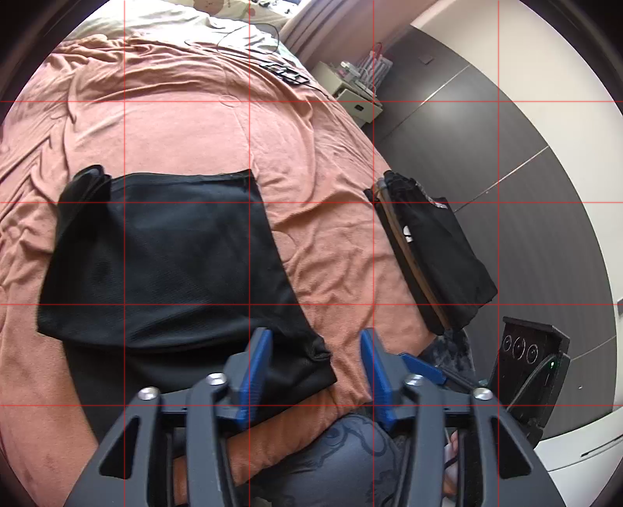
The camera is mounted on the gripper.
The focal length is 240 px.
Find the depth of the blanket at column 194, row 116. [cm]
About 32.5 cm
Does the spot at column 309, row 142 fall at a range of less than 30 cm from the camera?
Nope
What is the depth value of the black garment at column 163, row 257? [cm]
About 20.6 cm
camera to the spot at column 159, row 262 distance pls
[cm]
About 20.2 cm
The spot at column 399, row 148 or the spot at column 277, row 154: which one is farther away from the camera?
The spot at column 399, row 148
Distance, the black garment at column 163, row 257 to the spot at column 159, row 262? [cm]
About 0.7 cm
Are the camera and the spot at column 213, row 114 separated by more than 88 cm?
Nope
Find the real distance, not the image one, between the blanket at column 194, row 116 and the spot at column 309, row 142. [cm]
About 24.1 cm
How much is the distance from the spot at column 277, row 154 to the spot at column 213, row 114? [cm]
About 15.8 cm
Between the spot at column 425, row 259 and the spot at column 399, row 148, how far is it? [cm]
About 125.7 cm
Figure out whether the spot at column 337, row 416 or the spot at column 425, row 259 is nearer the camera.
The spot at column 337, row 416
